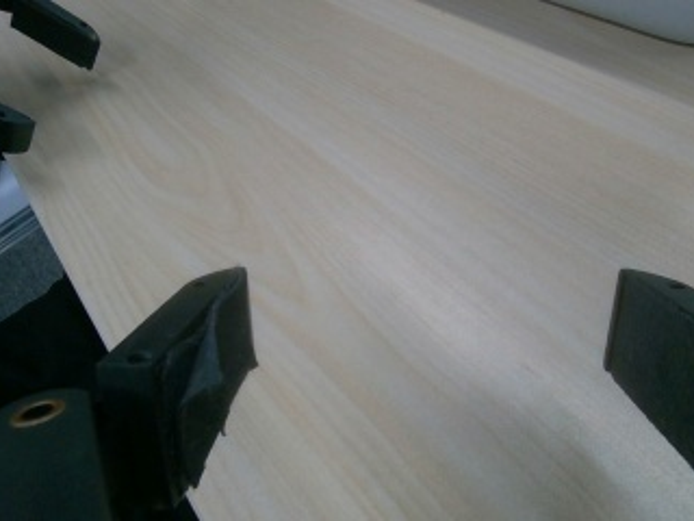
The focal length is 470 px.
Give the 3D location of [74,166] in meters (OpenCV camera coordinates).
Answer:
(-0.136, -0.047, 0.247)

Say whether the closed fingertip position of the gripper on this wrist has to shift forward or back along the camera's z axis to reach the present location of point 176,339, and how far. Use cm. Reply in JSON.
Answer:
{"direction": "back", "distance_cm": 4.0}

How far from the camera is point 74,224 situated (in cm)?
22.2

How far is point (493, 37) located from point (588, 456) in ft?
0.613

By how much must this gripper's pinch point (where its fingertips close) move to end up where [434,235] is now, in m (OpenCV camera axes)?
(0.014, -0.015, 0.057)

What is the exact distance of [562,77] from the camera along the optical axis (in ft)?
0.635

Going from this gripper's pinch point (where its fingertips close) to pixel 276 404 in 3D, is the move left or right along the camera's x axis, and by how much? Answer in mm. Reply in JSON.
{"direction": "left", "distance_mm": 40}

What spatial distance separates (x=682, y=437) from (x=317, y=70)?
21.9 cm

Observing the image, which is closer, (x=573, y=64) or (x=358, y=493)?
(x=358, y=493)

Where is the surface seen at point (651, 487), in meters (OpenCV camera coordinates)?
(0.076, 0.057, 0.111)

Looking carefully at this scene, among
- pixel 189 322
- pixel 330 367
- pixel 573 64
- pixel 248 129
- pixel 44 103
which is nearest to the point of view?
pixel 189 322

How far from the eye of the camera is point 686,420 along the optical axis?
0.235 feet

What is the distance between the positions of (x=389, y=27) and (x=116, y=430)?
0.235 m

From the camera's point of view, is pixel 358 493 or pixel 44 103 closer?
pixel 358 493

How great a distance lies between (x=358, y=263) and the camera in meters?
0.170

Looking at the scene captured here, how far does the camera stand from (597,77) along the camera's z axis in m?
0.189

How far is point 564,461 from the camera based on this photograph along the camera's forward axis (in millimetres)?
120

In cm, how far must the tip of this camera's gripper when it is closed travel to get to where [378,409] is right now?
4.9

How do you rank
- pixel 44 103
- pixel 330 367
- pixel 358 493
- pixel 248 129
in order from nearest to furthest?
1. pixel 358 493
2. pixel 330 367
3. pixel 248 129
4. pixel 44 103

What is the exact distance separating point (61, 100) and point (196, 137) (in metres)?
0.109

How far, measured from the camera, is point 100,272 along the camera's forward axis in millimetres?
202

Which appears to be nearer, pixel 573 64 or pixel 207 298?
pixel 207 298

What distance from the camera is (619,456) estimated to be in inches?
4.59

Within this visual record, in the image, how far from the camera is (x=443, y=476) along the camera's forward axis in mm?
126

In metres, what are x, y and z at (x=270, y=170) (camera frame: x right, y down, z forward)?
(-0.033, -0.039, 0.208)

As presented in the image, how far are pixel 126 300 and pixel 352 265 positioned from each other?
0.297ft

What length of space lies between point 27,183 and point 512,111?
237mm
